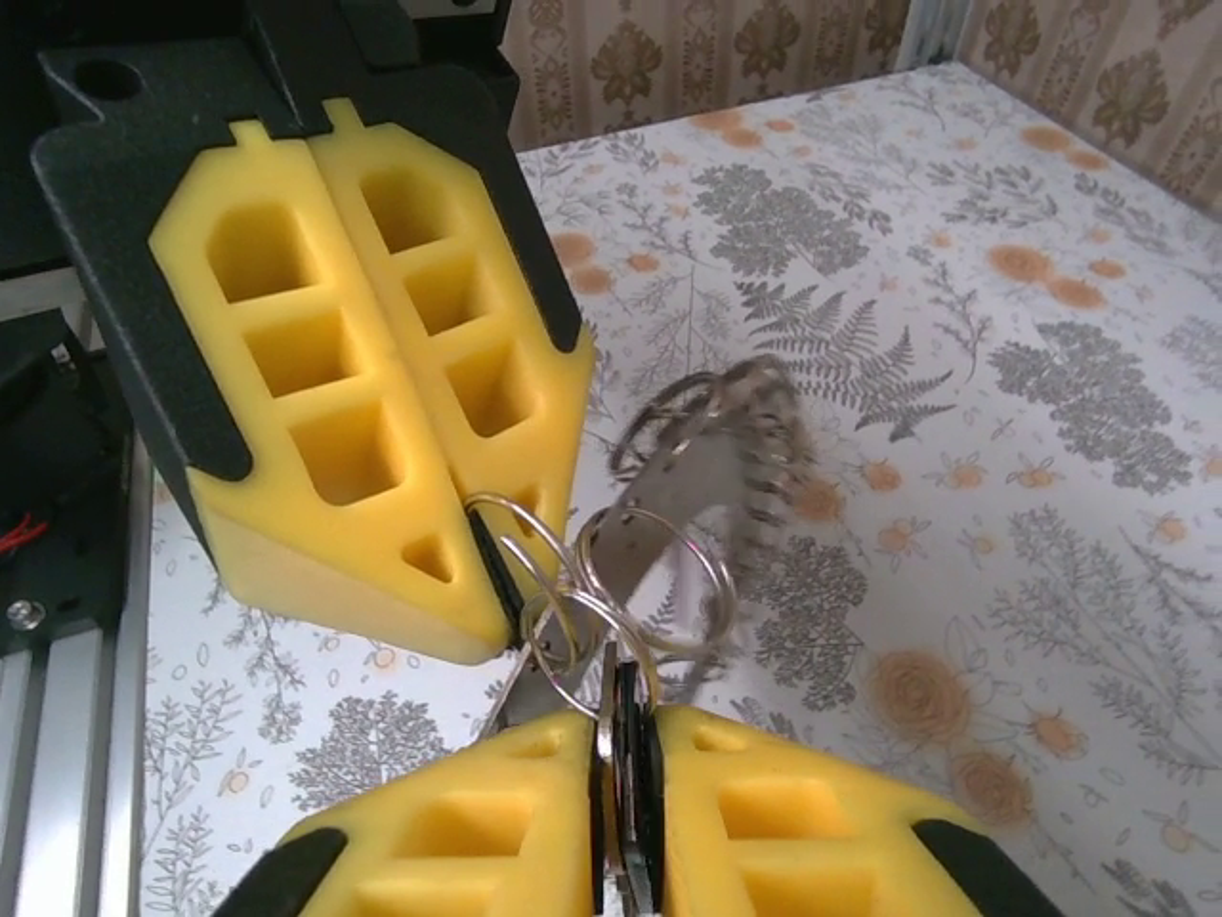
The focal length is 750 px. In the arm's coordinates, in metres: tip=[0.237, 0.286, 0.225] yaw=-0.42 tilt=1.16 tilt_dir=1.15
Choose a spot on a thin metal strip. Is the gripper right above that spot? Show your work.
Thin metal strip: pixel (615, 805)
Going straight down, the gripper lands at: (626, 742)
Gap right in the image ≈ -0.002 m
Gap up in the image ≈ -0.011 m
Image right, in the arm's axes = (cos(yaw), sin(yaw)) = (cos(-0.42), sin(-0.42)) = (0.913, -0.408)
Image up, in the arm's axes = (-sin(yaw), cos(yaw)) = (0.408, 0.913)
Move = gap right × image right + gap up × image up = -0.002 × (0.913, -0.408) + (-0.011) × (0.408, 0.913) = (-0.006, -0.009) m
New position = tip + move = (0.237, 0.286) + (-0.006, -0.009) = (0.231, 0.277) m
Distance to move = √((-0.006)² + (-0.009)²) = 0.011 m
Lined up (within 0.02 m)? 0.011 < 0.02, so yes
